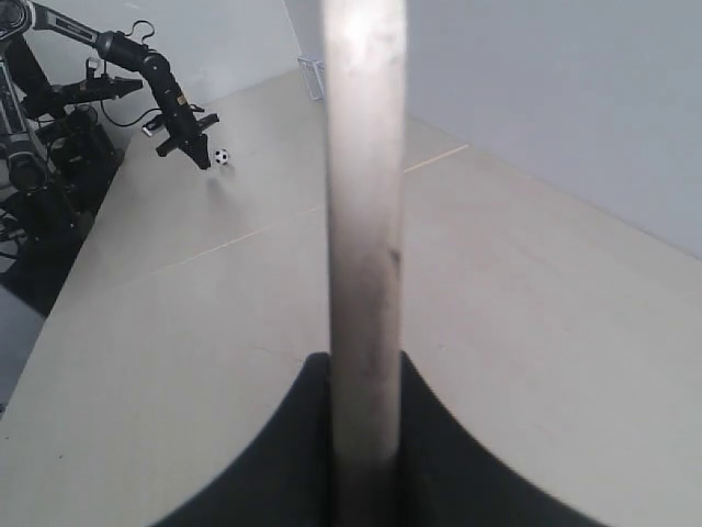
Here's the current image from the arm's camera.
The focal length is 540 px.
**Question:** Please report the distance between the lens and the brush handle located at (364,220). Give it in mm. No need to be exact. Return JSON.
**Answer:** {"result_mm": 72}

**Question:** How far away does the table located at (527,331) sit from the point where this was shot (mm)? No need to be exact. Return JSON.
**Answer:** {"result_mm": 465}

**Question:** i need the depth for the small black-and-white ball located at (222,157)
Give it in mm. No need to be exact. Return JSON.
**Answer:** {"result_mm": 1228}

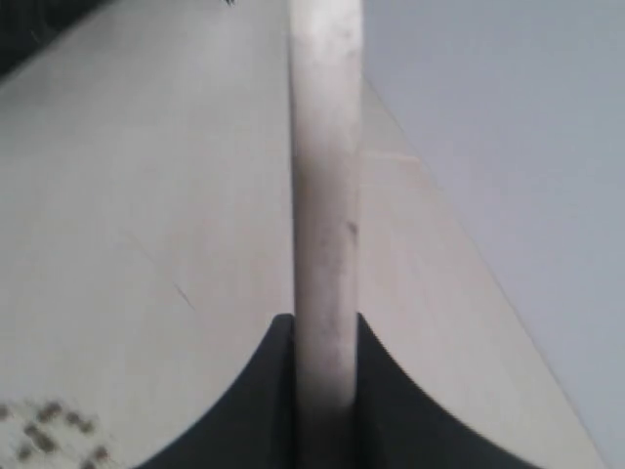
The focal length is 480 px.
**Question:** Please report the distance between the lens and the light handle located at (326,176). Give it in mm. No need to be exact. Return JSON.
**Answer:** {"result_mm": 72}

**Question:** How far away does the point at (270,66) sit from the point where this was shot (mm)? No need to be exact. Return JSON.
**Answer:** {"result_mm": 1112}

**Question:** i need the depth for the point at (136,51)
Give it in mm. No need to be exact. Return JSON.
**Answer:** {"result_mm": 1057}

